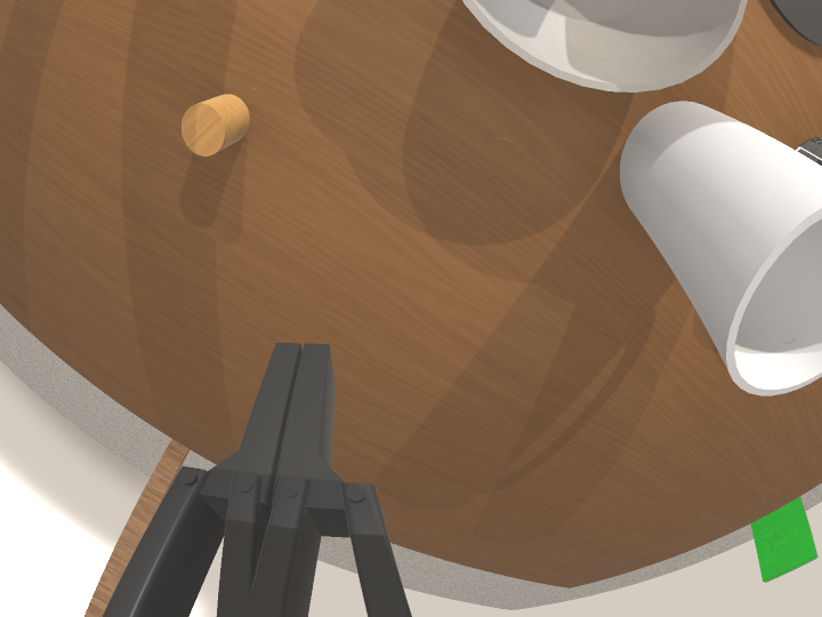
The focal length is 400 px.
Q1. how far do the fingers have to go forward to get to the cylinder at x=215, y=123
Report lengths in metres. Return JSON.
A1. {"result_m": 0.09}

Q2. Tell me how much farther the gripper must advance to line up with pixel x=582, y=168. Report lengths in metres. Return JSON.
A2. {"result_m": 0.09}

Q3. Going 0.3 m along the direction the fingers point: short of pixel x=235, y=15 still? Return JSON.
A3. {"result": false}

